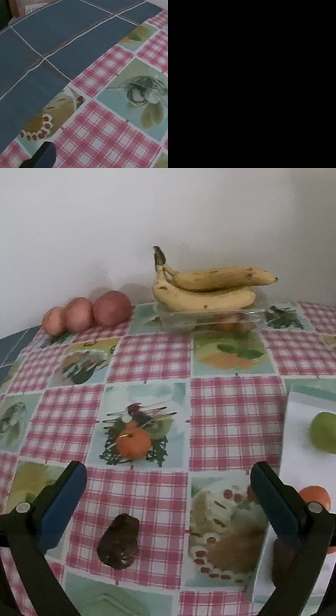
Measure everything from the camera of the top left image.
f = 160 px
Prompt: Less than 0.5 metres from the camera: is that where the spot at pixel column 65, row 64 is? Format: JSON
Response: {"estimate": true}

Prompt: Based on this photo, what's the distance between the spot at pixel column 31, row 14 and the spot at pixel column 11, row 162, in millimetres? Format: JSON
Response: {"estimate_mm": 387}

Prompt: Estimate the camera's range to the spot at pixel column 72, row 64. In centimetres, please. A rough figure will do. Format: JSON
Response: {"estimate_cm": 28}

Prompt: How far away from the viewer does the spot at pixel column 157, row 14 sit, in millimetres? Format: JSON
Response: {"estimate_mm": 384}

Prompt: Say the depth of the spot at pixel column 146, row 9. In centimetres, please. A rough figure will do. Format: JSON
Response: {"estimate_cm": 40}

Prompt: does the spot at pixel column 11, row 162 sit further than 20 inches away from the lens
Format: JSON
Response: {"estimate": false}

